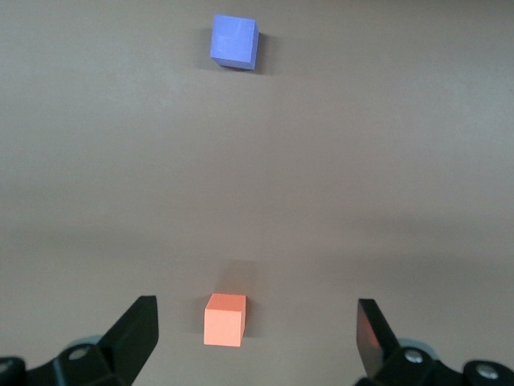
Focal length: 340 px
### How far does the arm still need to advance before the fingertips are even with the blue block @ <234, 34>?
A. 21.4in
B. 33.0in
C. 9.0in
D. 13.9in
D.

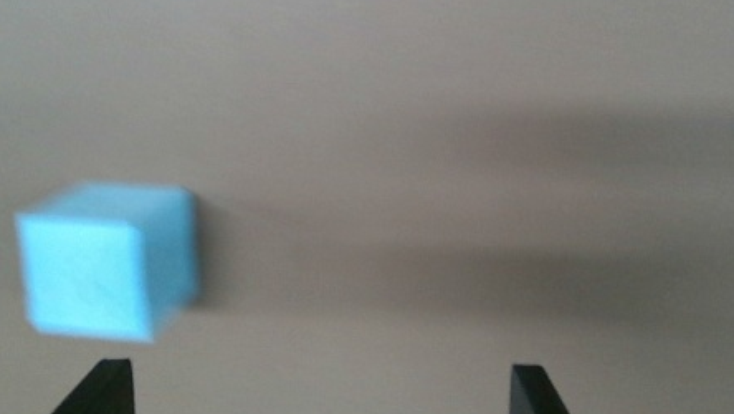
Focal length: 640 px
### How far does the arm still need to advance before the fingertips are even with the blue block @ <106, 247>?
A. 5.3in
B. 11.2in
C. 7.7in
A.

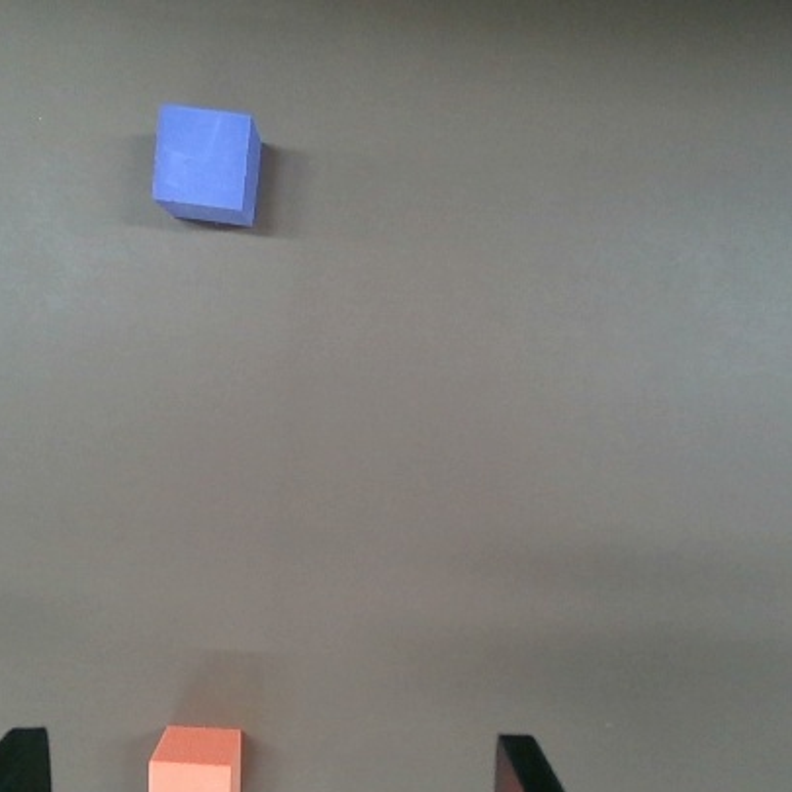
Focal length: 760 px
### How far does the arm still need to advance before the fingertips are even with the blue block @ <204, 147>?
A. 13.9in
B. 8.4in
A.

